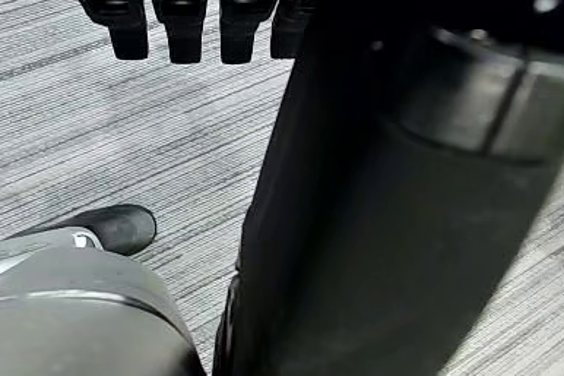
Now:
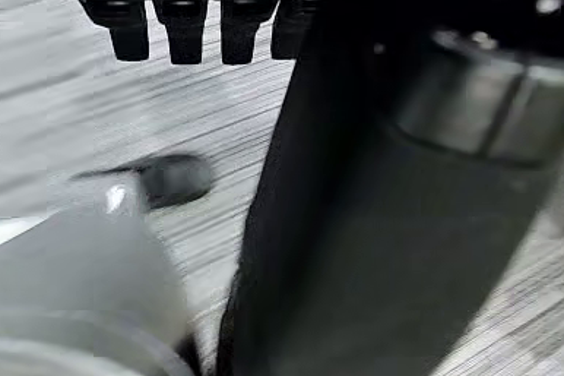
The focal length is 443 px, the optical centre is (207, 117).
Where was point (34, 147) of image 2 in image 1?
[123, 92]
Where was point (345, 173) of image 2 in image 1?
on the gripper
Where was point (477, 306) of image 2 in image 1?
on the gripper
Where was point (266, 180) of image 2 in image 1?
on the gripper
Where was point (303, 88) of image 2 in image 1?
on the gripper
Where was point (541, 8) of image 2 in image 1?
on the gripper
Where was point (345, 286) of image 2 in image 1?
on the gripper
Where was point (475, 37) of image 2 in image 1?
on the gripper
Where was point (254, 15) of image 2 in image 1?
on the gripper
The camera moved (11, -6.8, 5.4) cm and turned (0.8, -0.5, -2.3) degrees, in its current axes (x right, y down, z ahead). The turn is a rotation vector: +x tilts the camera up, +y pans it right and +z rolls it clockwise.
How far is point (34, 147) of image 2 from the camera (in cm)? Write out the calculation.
Same point in image 1: (123, 92)
Lens distortion: small
Corrected for the turn = (123, 92) rotated by (-0.8, 0.5, 2.3) degrees = (128, 95)
Disparity in x = 128 - 34 = 94 px
Pixels from centre = 128 - 207 = -79 px
Depth = (focal length × move right - pixels from centre × move ahead) / disparity = (443 × 11 - (-79) × 5.4) / 94 = (4873 - (-426.6)) / 94 = 5299.6 / 94 = 56.4 cm
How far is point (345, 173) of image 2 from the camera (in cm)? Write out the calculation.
Same point in image 1: it moves with the camera, so can't triangulate
Depth by eye ≈ 4.8 cm
